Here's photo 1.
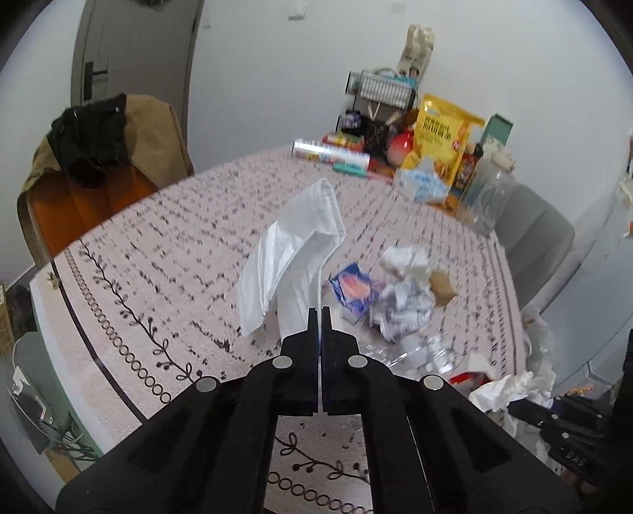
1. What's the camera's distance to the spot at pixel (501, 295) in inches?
Roughly 13.7 in.
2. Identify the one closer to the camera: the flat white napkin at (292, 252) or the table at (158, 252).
That would be the flat white napkin.
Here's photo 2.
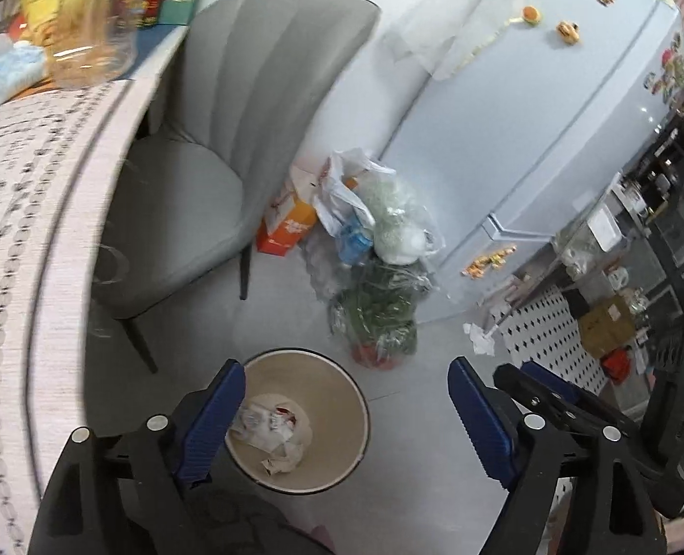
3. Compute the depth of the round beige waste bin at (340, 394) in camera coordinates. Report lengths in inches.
Roughly 20.3 in from the viewpoint.
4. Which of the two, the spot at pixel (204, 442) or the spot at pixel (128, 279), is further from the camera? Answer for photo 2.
The spot at pixel (128, 279) is deeper.
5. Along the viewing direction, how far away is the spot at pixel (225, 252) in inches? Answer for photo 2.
I'd estimate 21.1 in.
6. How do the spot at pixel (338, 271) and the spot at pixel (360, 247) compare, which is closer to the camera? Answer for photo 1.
Going with the spot at pixel (338, 271).
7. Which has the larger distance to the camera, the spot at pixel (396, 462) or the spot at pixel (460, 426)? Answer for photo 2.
The spot at pixel (460, 426) is more distant.
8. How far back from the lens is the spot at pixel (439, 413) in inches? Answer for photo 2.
Looks like 39.2 in.
